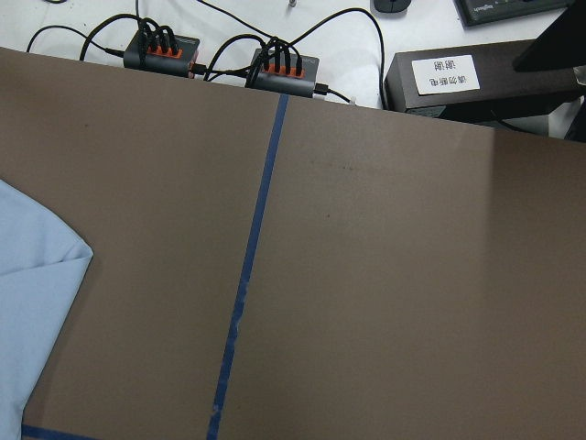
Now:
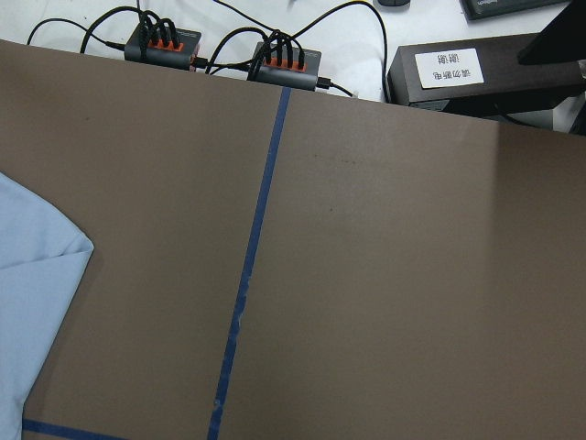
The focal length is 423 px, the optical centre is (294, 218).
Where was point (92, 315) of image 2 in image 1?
[91, 321]
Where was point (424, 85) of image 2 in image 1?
[420, 92]
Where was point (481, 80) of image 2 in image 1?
[477, 86]
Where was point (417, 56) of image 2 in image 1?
[413, 62]
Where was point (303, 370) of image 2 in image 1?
[301, 376]
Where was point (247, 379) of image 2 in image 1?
[245, 385]
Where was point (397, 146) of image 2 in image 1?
[394, 152]
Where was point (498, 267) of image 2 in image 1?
[494, 272]
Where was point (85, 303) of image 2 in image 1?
[84, 309]
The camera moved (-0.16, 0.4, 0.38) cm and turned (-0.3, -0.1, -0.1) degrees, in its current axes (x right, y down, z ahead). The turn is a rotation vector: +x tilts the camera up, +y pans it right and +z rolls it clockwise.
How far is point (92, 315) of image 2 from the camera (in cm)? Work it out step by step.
In image 1: (91, 321)
Lens distortion: small
Without the rotation = (91, 321) rotated by (0.3, 0.1, 0.1) degrees = (92, 318)
Parallax in y = 318 − 315 = 3 px, too small to triangulate
Depth ≈ 43.4 cm
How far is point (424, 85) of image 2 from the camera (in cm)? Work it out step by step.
In image 1: (420, 92)
Lens distortion: small
Without the rotation = (420, 92) rotated by (0.3, 0.1, 0.1) degrees = (421, 90)
Parallax in y = 90 − 85 = 5 px, too small to triangulate
Depth ≈ 53.4 cm
